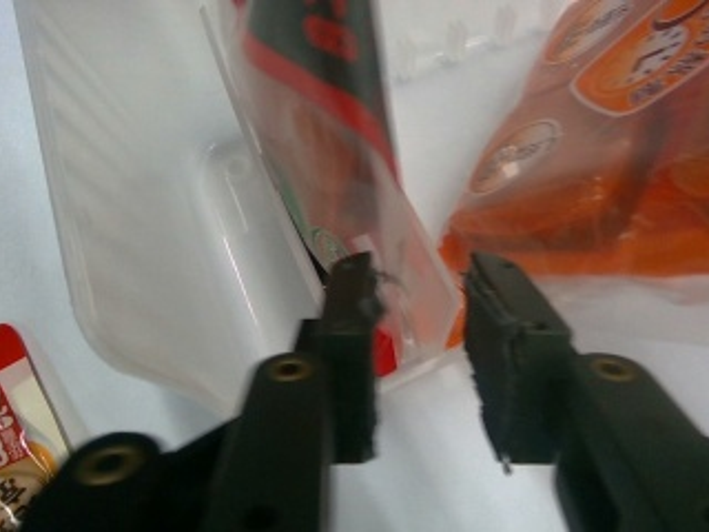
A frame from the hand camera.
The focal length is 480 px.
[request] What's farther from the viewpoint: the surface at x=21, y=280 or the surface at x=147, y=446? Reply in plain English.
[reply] The surface at x=21, y=280, by depth.
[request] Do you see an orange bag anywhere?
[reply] yes
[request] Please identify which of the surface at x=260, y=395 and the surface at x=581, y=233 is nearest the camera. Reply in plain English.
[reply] It looks like the surface at x=260, y=395 is nearer.
